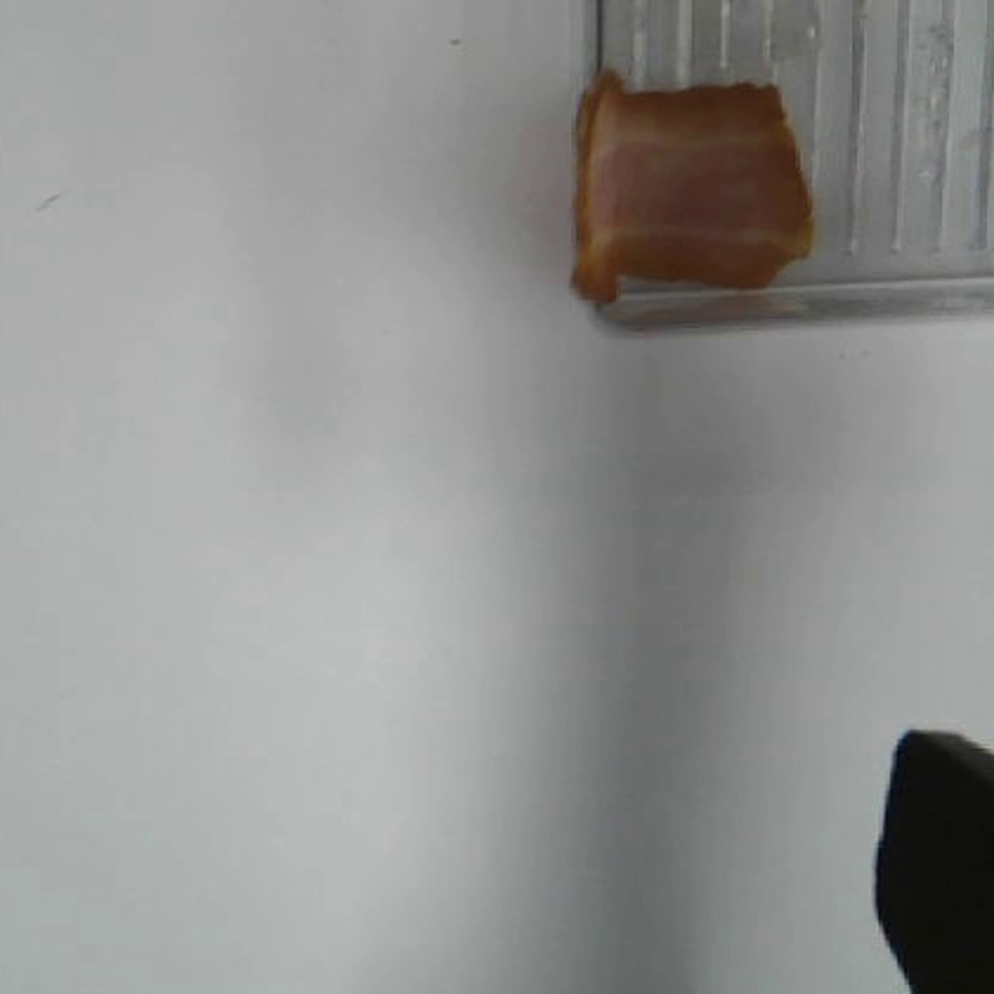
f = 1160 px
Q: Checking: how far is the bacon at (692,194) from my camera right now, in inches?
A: I'd say 11.7in.
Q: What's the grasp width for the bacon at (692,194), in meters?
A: Maybe 0.058m.
